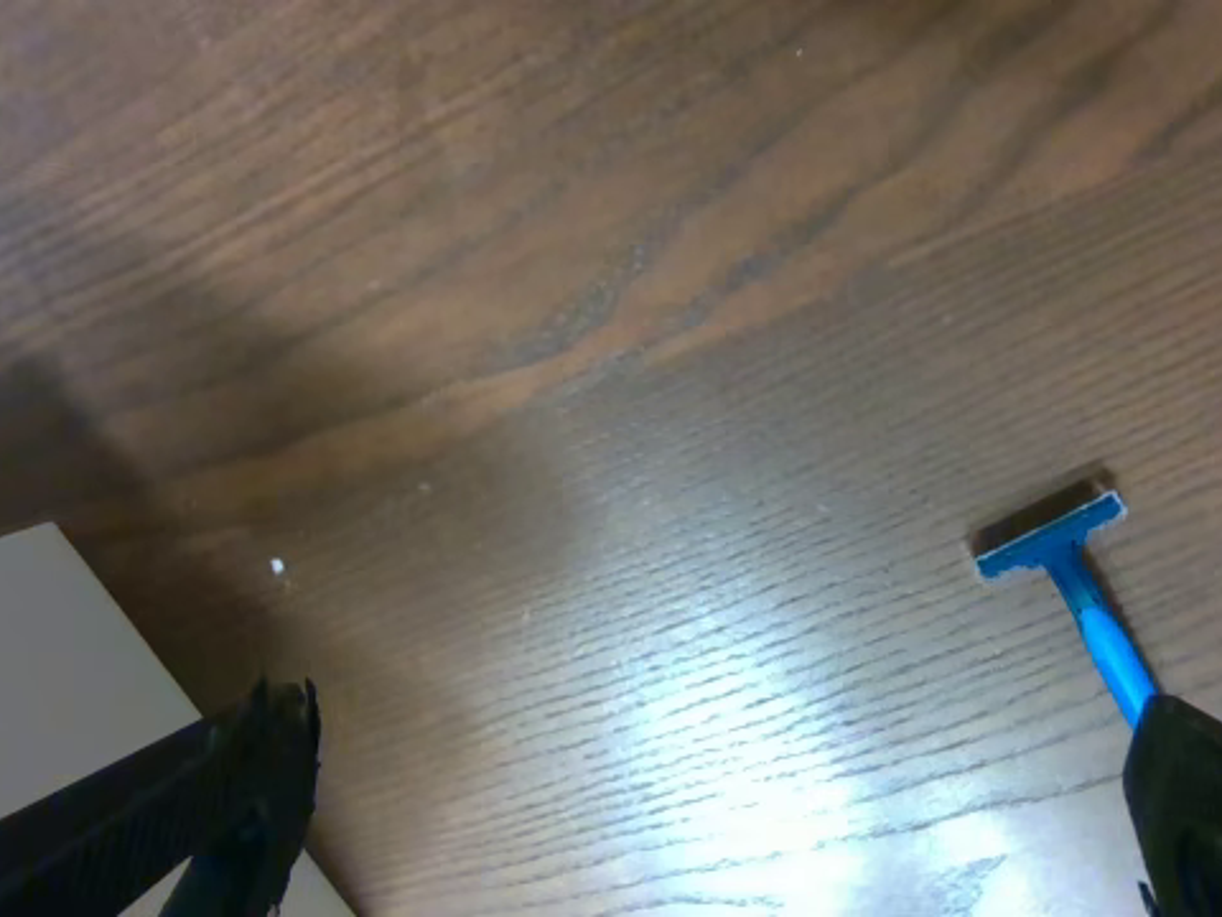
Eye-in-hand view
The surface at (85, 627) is 1.6 cm above the table.
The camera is 23.3 cm above the table.
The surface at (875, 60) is 0.0 cm above the table.
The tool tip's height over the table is 14.8 cm.
